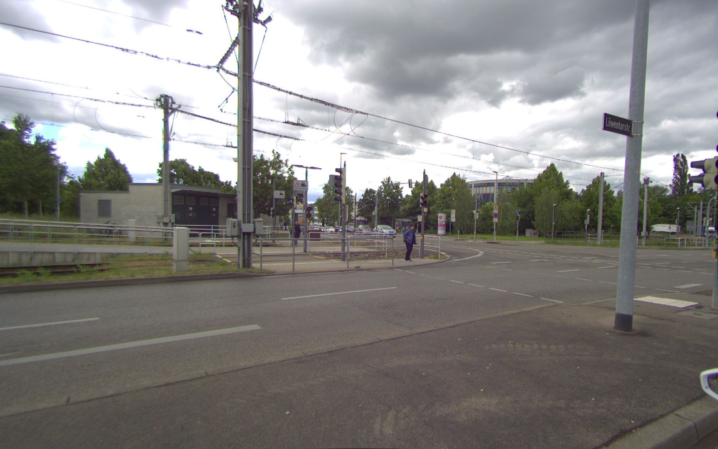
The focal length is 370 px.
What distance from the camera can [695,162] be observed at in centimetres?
740

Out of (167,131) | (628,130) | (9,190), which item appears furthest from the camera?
(9,190)

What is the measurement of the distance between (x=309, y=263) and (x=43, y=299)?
7399 mm

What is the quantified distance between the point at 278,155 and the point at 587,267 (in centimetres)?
2628

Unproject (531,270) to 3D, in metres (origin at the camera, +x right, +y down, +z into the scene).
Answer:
(5.73, 1.39, 12.38)

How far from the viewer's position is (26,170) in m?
24.2

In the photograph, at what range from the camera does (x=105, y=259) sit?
1283 cm

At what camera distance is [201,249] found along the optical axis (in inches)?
645

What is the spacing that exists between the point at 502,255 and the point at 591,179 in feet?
200

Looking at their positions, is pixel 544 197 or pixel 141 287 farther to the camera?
pixel 544 197

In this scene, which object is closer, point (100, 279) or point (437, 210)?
point (100, 279)

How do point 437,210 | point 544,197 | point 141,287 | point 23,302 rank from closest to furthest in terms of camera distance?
point 23,302, point 141,287, point 544,197, point 437,210

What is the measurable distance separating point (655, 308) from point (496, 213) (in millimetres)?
51759

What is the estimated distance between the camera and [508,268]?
12.9 meters

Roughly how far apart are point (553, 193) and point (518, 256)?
4432 cm

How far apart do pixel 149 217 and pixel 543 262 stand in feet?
85.8

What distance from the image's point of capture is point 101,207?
93.2 feet

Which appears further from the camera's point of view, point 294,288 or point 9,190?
point 9,190

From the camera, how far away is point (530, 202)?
209 ft

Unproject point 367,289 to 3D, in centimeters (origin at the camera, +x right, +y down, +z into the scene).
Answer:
(14, 133, 826)

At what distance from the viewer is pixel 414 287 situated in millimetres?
8551

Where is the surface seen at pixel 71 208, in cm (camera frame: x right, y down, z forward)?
(-2577, -158, 3264)

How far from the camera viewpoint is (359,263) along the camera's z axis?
13033 mm
